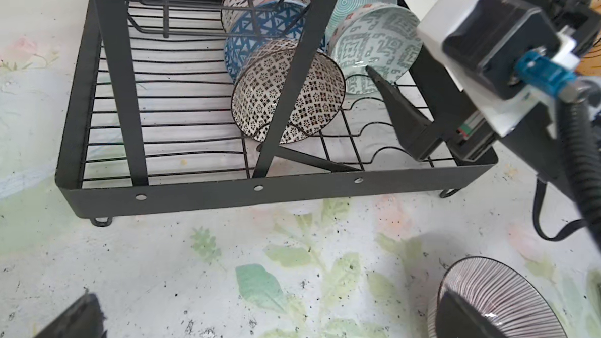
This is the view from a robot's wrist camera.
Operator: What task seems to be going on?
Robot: Handling bowls at a dish rack
Operator: How much more must the gripper move forward for its fingers to be level with the point at 521,327?
Robot: 12.3 cm from the fingertips.
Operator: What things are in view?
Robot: A black dish rack, several patterned bowls, a striped bowl outside the rack, a robot arm with a cable, and a floral-print tabletop.
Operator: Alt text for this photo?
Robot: A robot arm reaches toward patterned bowls in a black wire dish rack on a floral-print surface.
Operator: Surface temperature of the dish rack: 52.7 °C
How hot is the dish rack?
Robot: 52.7 °C
